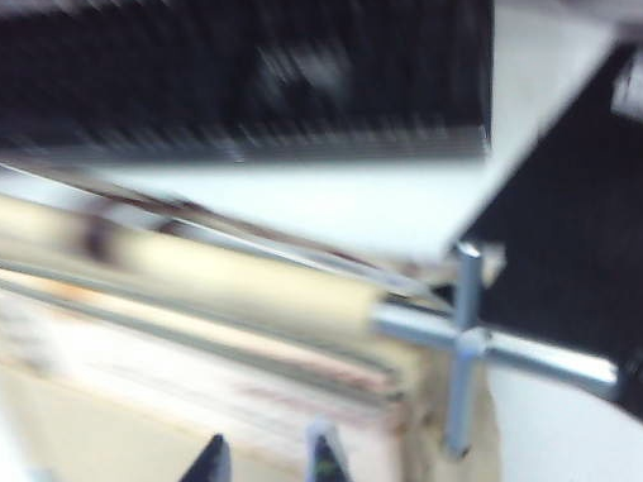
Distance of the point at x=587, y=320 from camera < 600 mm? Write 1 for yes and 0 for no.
1
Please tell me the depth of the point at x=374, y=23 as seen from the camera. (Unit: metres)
0.330 m
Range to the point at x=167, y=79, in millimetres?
360 mm
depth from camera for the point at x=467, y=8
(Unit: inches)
12.3 in
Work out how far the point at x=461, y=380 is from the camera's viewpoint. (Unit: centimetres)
13.0 cm
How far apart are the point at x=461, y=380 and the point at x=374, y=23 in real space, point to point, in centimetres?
25.5 cm
